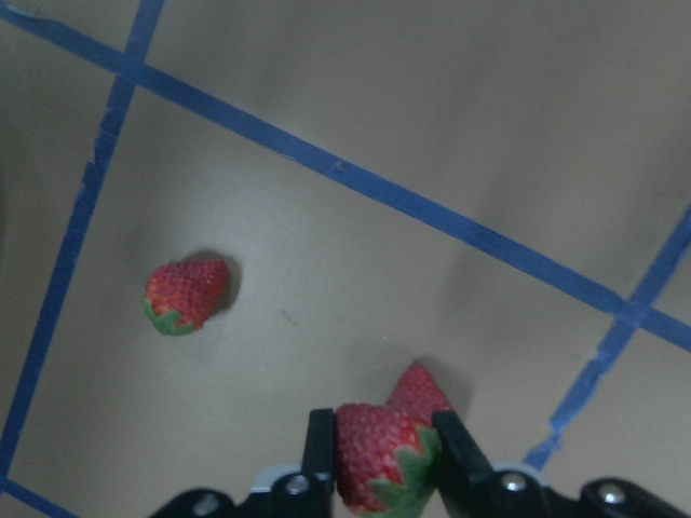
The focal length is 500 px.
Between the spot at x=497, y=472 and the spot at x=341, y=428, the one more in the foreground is the spot at x=497, y=472.
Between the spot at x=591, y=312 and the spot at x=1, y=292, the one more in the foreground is the spot at x=591, y=312.
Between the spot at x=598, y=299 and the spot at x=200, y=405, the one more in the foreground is the spot at x=598, y=299.
